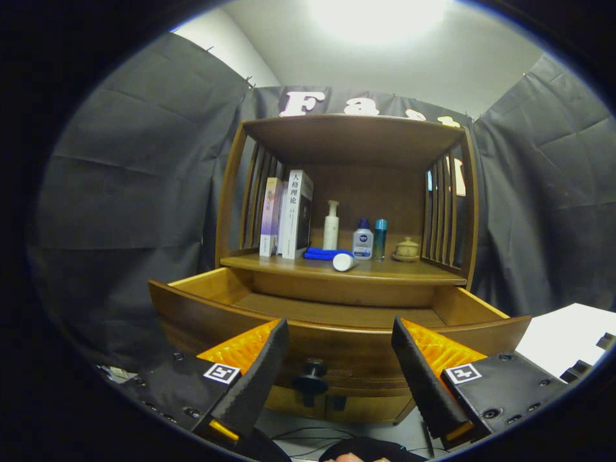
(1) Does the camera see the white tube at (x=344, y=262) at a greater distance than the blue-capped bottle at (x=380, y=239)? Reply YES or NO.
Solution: NO
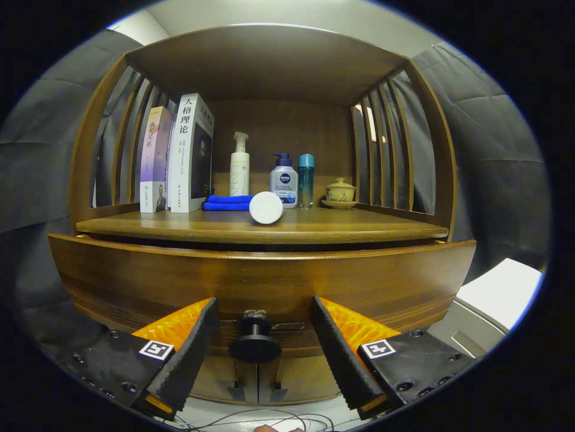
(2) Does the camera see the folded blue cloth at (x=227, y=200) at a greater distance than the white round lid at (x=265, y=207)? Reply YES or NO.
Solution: YES
